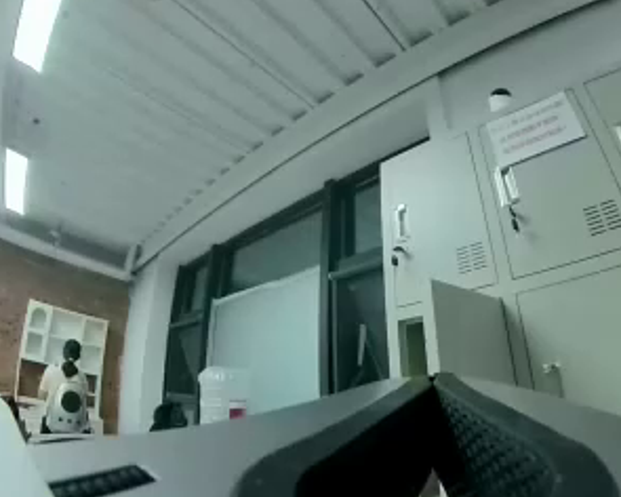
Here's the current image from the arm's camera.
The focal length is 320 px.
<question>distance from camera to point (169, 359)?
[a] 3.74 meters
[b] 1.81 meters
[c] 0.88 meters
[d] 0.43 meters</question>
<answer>a</answer>
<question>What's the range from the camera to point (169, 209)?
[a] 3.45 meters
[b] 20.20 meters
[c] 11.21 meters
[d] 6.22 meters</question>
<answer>a</answer>
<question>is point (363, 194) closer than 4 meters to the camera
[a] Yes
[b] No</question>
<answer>a</answer>
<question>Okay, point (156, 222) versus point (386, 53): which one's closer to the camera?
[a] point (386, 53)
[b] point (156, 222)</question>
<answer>a</answer>
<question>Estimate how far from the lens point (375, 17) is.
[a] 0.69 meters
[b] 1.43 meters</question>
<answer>b</answer>
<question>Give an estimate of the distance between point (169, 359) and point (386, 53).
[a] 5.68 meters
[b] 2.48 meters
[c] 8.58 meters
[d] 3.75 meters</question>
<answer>d</answer>
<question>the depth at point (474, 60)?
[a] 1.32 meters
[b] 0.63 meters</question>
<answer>a</answer>
